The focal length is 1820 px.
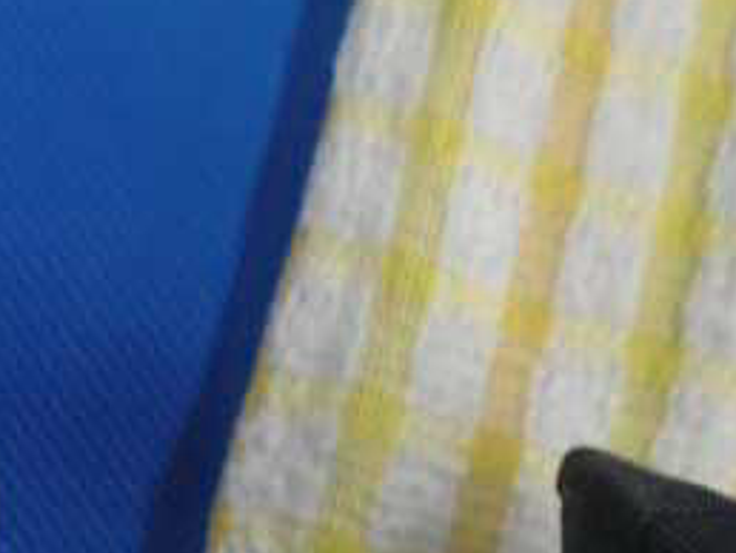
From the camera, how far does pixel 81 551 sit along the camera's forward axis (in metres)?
0.171

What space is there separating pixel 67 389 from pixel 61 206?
1.8 centimetres

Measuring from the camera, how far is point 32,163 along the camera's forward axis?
0.177 m

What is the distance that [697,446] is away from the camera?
18.1 cm

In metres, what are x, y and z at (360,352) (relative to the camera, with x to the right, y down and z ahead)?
(-0.001, 0.007, 0.175)

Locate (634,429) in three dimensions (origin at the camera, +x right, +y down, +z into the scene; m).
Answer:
(0.026, 0.015, 0.180)

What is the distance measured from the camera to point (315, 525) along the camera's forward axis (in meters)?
0.171

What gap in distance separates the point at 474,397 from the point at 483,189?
21 mm

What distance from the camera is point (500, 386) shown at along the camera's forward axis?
0.178 metres

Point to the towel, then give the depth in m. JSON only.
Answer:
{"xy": [720, 326], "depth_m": 0.183}

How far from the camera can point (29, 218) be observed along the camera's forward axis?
17.6 centimetres

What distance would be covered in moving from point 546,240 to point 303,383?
0.029 meters

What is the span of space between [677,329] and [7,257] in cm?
6.7

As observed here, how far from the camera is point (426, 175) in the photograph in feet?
0.588

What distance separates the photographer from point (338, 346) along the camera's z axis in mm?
175
